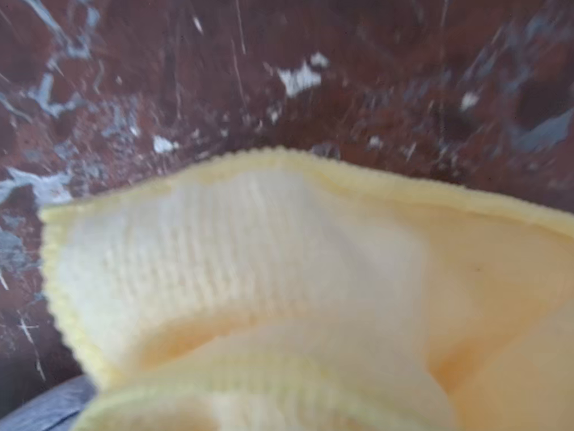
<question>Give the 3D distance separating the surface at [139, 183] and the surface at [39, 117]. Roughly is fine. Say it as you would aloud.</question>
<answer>four centimetres</answer>
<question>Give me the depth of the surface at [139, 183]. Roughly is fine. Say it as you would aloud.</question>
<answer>fourteen centimetres</answer>
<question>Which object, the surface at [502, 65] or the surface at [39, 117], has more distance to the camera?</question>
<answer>the surface at [39, 117]</answer>
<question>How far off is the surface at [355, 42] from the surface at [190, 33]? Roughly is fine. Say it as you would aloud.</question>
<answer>five centimetres</answer>
